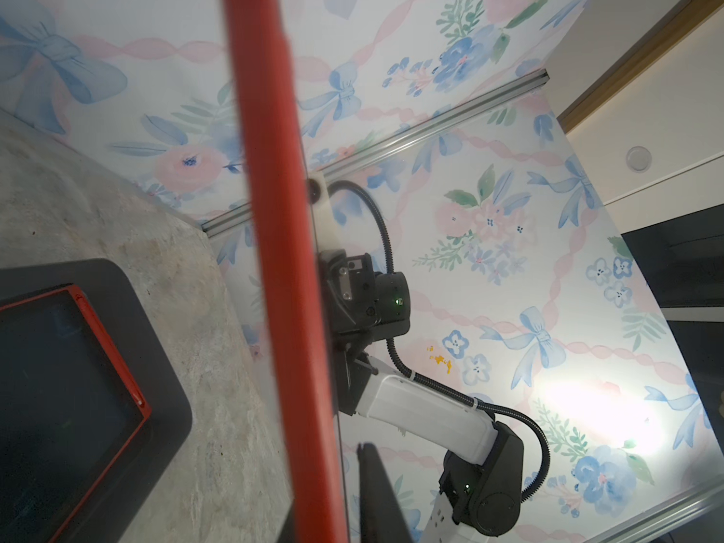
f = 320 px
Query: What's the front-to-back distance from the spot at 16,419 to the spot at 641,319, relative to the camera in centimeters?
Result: 62.7 cm.
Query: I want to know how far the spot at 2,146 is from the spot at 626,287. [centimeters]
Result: 114.2 cm.
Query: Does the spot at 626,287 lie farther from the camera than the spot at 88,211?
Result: Yes.
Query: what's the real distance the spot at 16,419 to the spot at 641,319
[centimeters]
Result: 111.4 cm.
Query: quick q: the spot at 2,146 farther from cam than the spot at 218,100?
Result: No.
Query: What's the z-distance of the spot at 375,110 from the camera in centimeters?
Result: 69.5 cm.
